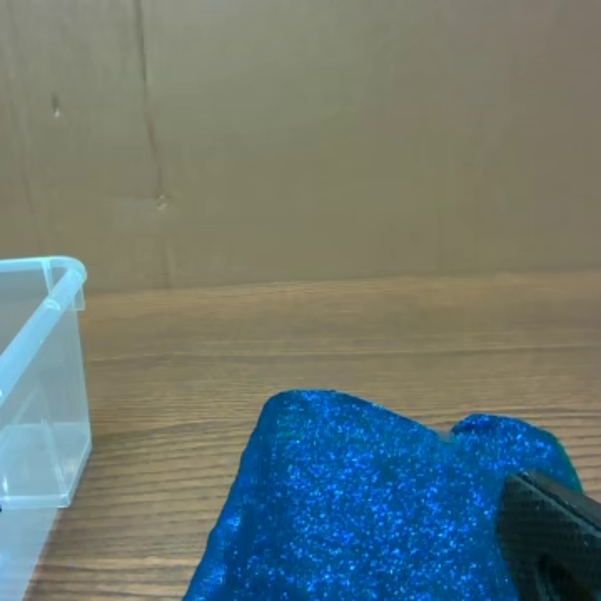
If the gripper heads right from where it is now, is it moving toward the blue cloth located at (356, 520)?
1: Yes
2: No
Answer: 1
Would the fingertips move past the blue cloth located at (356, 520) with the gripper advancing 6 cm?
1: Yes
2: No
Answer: 2
